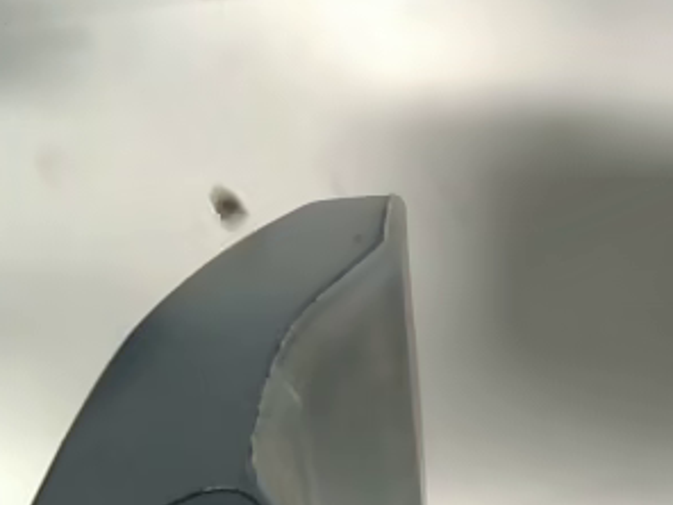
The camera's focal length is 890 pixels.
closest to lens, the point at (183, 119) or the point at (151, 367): The point at (151, 367)
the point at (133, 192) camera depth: 26.1 centimetres
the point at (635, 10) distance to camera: 19.5 centimetres
